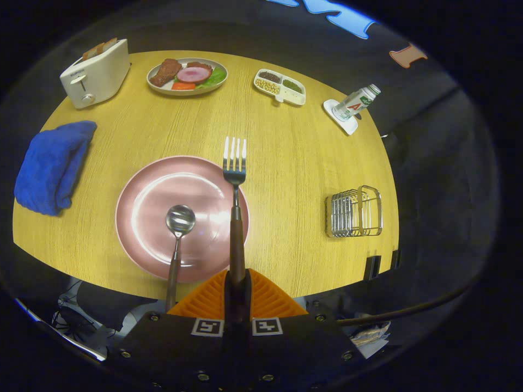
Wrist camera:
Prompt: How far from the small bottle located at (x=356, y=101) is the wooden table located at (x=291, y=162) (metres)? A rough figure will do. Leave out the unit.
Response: 0.36

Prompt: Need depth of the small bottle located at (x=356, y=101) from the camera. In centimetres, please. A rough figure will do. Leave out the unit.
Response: 41

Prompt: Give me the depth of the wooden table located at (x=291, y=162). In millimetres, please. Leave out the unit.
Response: 368

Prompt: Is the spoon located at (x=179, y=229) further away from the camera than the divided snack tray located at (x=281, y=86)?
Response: No

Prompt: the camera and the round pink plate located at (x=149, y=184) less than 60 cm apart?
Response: Yes

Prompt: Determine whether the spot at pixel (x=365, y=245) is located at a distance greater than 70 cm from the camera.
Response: No

